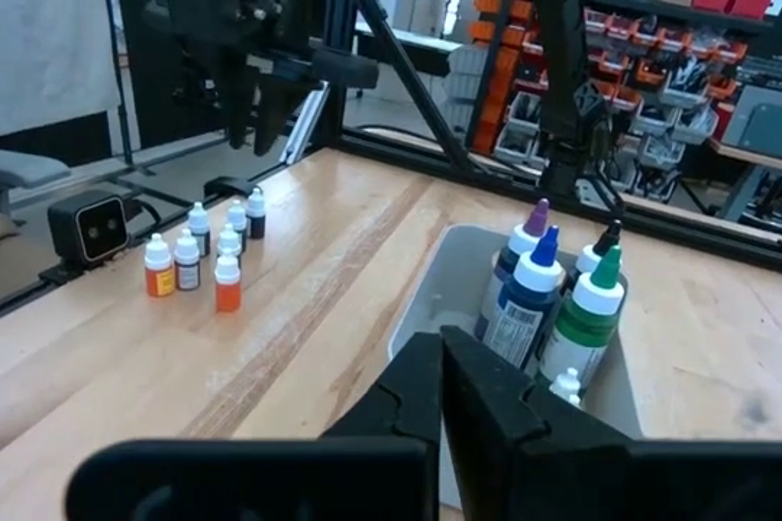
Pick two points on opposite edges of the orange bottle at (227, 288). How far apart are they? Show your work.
Actual size ≈ 4.7 cm
Opposite edges: (226, 249), (229, 311)
Apparent size = √((229 - 226)² + (311 - 249)²) = 62 px
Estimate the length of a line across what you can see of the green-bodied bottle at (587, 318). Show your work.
Actual size ≈ 8.5 cm
Opposite edges: (565, 370), (619, 249)
Apparent size = √((619 - 565)² + (370 - 249)²) = 133 px
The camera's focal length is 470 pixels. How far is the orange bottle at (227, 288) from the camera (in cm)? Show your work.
Depth = focal length · actual size / apparent size = 470 · 4.7 / 62 = 35.6 cm
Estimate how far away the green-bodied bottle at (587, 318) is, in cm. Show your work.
Depth = focal length · actual size / apparent size = 470 · 8.5 / 133 = 30.0 cm
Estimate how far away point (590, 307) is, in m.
0.28
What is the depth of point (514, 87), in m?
2.32
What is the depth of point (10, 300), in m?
0.33
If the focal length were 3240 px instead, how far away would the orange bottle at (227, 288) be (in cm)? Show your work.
Depth = focal length · actual size / apparent size = 3240 · 4.7 / 62 = 245.6 cm
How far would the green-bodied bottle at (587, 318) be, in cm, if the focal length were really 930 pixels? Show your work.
Depth = focal length · actual size / apparent size = 930 · 8.5 / 133 = 59.4 cm
